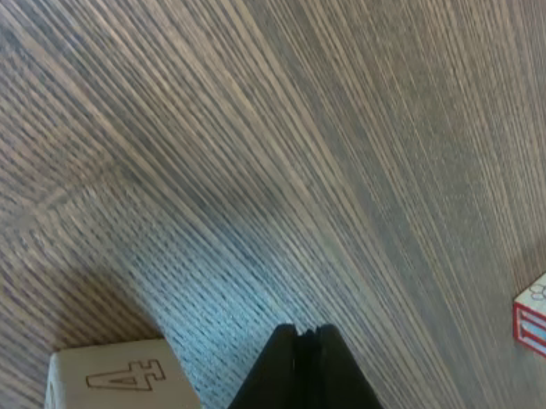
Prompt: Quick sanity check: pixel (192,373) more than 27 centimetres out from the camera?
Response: no

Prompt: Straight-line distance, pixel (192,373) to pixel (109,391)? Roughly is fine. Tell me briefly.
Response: A straight line from pixel (192,373) to pixel (109,391) would be 4 centimetres long.

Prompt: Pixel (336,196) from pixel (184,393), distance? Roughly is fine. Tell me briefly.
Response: Pixel (336,196) and pixel (184,393) are 7 centimetres apart.

